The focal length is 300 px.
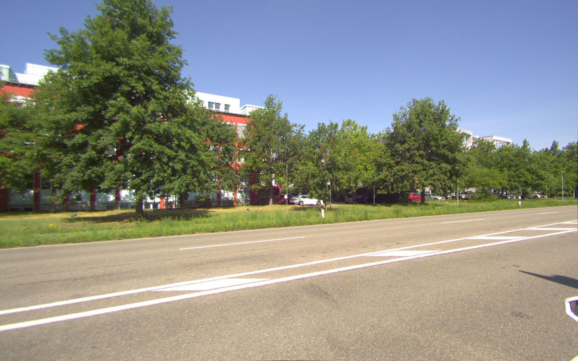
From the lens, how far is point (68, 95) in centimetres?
1518

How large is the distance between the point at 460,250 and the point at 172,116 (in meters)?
15.1

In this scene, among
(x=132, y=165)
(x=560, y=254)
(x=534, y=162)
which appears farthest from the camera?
(x=534, y=162)

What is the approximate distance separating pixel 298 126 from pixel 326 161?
48.0ft

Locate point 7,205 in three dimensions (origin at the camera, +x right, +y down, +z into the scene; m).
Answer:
(-29.55, 2.31, 30.93)

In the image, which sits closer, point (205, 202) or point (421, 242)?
point (421, 242)

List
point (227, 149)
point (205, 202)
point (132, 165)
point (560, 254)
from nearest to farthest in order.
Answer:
point (560, 254) < point (132, 165) < point (227, 149) < point (205, 202)

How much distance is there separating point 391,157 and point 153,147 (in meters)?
26.3

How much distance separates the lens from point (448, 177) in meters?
30.9

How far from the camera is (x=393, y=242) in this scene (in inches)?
304

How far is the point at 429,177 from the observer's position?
29.8 m

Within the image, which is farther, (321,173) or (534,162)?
(534,162)

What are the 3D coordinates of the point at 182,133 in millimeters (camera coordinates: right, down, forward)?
(-5969, -2602, 16286)

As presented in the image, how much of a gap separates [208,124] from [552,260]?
28743mm

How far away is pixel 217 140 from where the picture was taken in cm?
3061

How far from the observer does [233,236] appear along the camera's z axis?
9.64 metres

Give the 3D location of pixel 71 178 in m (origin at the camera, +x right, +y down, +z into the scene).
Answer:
(-10.89, -0.21, 14.72)

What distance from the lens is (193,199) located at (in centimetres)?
3734

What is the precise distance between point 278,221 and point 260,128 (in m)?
22.0

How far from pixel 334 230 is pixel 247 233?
311 cm

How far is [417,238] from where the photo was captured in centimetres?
847

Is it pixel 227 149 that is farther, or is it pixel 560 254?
pixel 227 149

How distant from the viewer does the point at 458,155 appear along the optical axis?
97.3 feet
